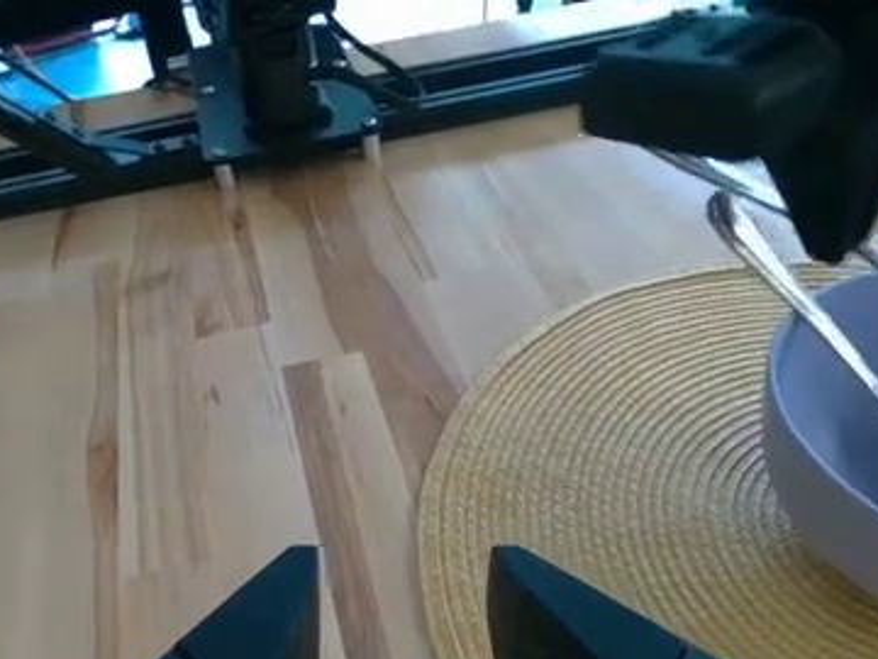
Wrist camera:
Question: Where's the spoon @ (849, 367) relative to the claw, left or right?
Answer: Right for the spoon @ (849, 367).

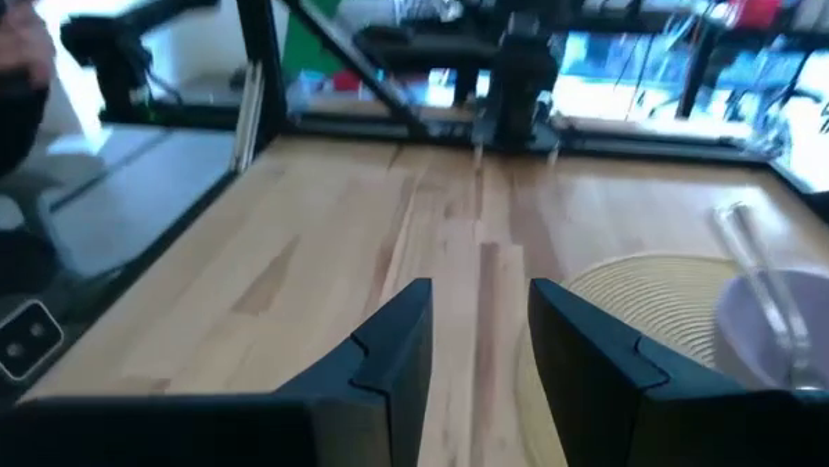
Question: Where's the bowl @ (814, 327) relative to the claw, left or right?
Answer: Right for the bowl @ (814, 327).

